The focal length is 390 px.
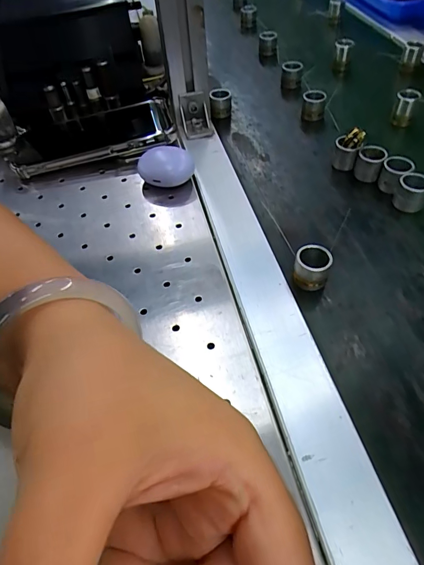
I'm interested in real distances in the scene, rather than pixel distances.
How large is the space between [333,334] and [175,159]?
21.3 centimetres

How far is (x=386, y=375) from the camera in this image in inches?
9.47

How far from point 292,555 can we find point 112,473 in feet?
0.177

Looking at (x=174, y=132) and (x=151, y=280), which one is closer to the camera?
(x=151, y=280)

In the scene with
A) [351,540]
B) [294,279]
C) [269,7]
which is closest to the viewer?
[351,540]

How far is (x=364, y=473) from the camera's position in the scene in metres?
0.200

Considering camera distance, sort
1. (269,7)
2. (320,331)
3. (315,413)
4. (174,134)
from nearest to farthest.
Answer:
(315,413), (320,331), (174,134), (269,7)

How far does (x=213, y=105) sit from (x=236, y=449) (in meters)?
0.395

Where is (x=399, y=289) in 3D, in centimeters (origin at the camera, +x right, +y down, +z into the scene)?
(13.9, 0.5, 28.7)

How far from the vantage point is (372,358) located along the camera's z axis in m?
0.249

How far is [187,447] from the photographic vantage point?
11.2 centimetres

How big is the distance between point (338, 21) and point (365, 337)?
0.526 meters

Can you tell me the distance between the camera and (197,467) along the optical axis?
0.361ft

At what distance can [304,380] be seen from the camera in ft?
0.771

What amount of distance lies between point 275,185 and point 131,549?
0.303 m

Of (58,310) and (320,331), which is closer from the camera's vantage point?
(58,310)

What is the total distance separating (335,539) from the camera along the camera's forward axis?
7.20 inches

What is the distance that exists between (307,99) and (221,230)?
0.201 meters

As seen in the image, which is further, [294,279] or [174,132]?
[174,132]

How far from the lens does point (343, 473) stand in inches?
7.89

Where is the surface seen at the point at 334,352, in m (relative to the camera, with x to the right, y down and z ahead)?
(0.079, 0.045, 0.248)

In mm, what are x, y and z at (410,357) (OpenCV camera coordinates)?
(128, 48, 250)

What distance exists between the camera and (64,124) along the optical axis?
16.98 inches
